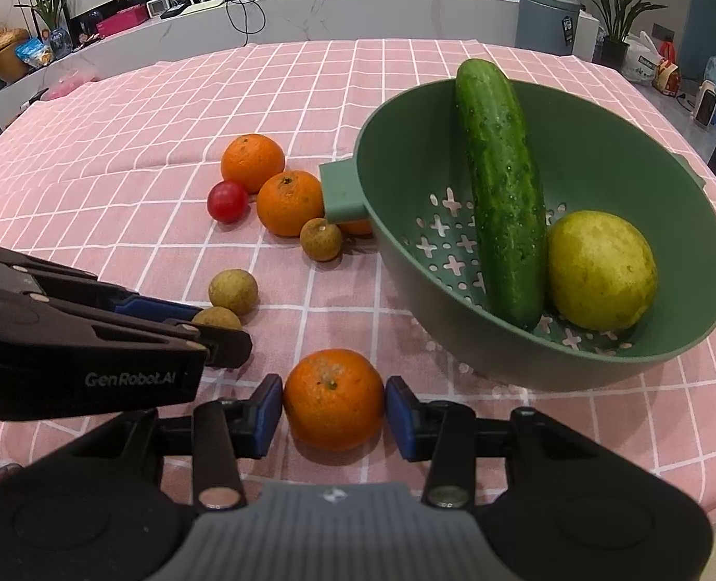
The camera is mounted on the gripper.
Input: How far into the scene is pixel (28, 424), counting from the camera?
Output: I'd say 165 mm.
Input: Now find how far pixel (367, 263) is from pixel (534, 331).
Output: Straight line: 102 mm.
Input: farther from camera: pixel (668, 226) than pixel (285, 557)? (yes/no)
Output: yes
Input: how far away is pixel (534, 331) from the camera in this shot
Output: The camera is 193 mm from pixel (534, 331).
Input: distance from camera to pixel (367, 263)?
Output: 227 mm or so.
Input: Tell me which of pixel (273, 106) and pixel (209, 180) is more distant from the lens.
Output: I'd go with pixel (273, 106).
